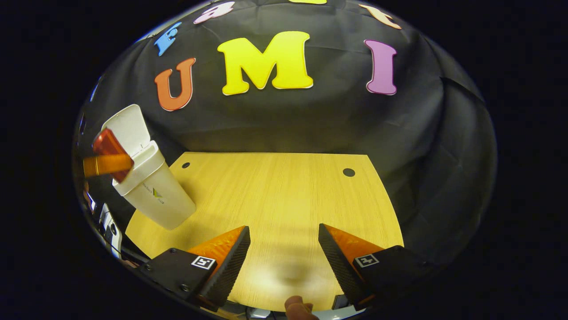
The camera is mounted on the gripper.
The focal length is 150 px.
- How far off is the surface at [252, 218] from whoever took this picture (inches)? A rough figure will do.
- 16 in
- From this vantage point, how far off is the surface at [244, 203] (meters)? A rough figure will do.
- 0.45 m
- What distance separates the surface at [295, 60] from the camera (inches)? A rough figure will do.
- 15 in
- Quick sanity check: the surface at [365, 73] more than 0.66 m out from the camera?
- Nope
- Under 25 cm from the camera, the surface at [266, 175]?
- Nope
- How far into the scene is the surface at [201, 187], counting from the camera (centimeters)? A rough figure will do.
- 51 cm
